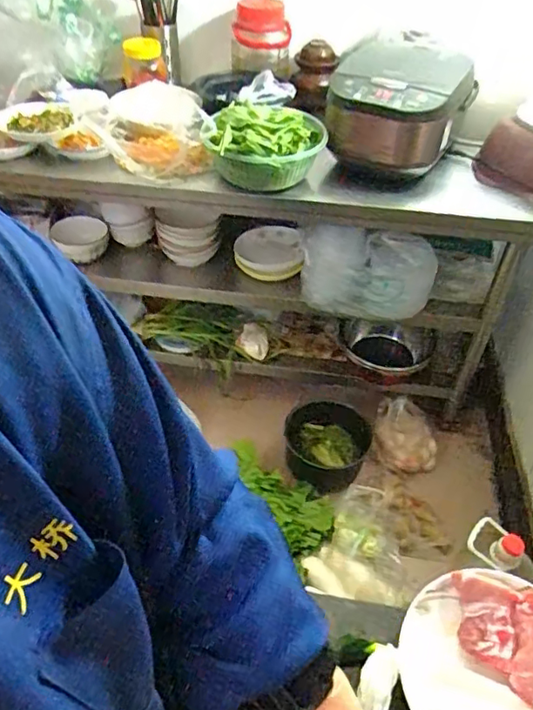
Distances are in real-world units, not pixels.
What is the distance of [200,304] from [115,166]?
0.486m

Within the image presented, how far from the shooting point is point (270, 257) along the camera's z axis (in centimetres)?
153.8

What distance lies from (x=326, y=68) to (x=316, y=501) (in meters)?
1.102

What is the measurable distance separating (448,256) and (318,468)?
0.711m

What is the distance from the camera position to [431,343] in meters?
1.605

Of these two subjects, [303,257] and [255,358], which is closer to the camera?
[303,257]

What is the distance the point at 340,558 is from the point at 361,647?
883mm

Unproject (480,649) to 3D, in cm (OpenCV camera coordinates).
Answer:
(21.0, 28.9, 54.2)

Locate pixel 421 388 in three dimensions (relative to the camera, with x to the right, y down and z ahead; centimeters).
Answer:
(49.4, 10.6, 175.5)

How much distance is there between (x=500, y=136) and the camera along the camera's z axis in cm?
130.1

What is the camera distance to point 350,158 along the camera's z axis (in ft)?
4.131

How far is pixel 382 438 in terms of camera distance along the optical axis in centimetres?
165.6

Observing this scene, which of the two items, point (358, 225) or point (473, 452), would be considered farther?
point (473, 452)

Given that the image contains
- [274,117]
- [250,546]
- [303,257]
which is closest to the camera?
[250,546]

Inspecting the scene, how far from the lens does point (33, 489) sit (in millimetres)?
238

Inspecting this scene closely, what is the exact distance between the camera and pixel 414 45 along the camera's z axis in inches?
48.28

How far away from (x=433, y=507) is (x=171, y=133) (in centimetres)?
120.9

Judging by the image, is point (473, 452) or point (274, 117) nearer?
point (274, 117)

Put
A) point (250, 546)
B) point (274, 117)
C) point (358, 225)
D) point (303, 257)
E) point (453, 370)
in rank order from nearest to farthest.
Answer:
1. point (250, 546)
2. point (274, 117)
3. point (358, 225)
4. point (303, 257)
5. point (453, 370)

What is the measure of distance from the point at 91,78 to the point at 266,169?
0.673 meters

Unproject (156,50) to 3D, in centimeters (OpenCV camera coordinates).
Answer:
(-28.8, -79.7, 144.4)

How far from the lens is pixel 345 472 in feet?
5.264

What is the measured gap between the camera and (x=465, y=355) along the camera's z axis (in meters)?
1.601
